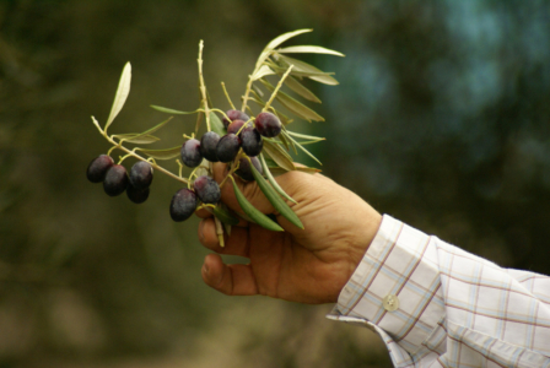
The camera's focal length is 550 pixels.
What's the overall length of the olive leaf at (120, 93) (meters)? ~0.055 m
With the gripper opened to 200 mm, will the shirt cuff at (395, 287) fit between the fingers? yes
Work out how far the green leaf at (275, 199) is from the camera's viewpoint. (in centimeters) ~40.8 cm
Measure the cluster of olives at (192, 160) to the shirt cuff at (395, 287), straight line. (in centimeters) ~20.0 cm
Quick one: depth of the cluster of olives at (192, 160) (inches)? ~16.1 in
